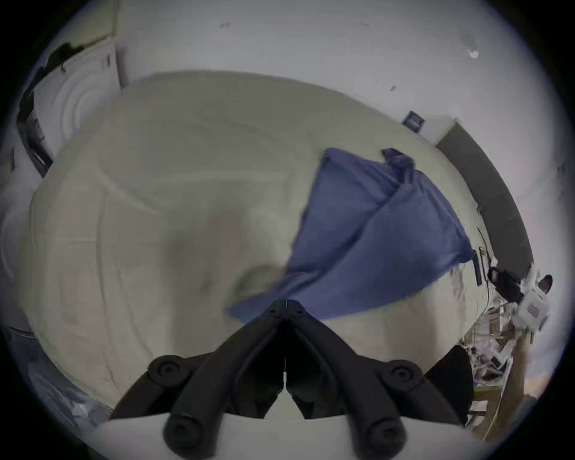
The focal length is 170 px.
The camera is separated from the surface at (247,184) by 233 mm.
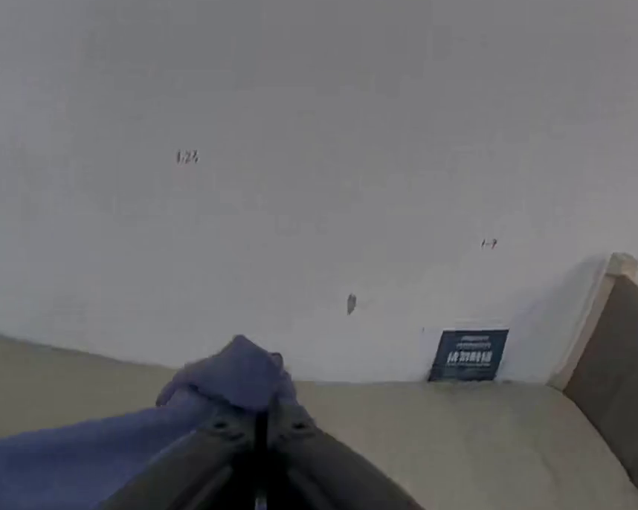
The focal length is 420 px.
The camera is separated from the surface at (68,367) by 819 mm.
